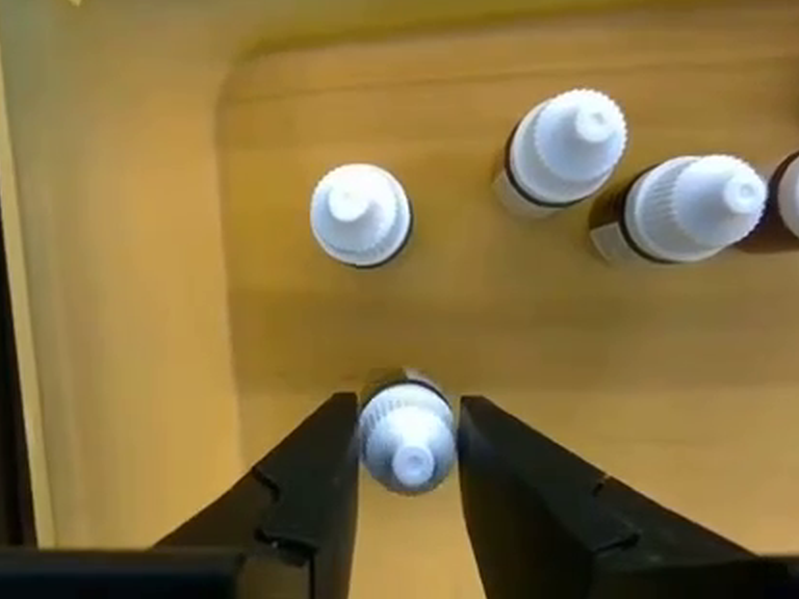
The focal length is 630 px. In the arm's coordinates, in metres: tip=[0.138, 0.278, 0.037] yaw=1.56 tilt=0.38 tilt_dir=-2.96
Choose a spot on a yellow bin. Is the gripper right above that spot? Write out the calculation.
Yellow bin: at (751, 380)
Where the gripper would land: (418, 428)
Error right in the picture ≈ 0.074 m
Error up in the picture ≈ 0.006 m
Picture right, in the arm's axes = (cos(yaw), sin(yaw)) = (cos(1.56), sin(1.56)) = (0.011, 1.000)
Picture up, in the arm's axes = (-sin(yaw), cos(yaw)) = (-1.000, 0.011)
Move = error right × picture right + error up × picture up = 0.074 × (0.011, 1.000) + 0.006 × (-1.000, 0.011) = (-0.005, 0.074) m
Target = tip + move = (0.138, 0.278) + (-0.005, 0.074) = (0.133, 0.352) m
Length of the move = √((-0.005)² + 0.074²) = 0.074 m
Lined up (within 0.02 m)? 0.074 ≥ 0.02, so no
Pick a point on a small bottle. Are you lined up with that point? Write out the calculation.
Small bottle: at (568, 139)
Where the gripper would land: (418, 428)
Error right in the picture ≈ 0.024 m
Error up in the picture ≈ 0.046 m
Picture right, in the arm's axes = (cos(yaw), sin(yaw)) = (cos(1.56), sin(1.56)) = (0.011, 1.000)
Picture up, in the arm's axes = (-sin(yaw), cos(yaw)) = (-1.000, 0.011)
Move = error right × picture right + error up × picture up = 0.024 × (0.011, 1.000) + 0.046 × (-1.000, 0.011) = (-0.046, 0.025) m
Target = tip + move = (0.138, 0.278) + (-0.046, 0.025) = (0.092, 0.303) m
Length of the move = √((-0.046)² + 0.025²) = 0.052 m
Lined up (within 0.02 m)? 0.052 ≥ 0.02, so no
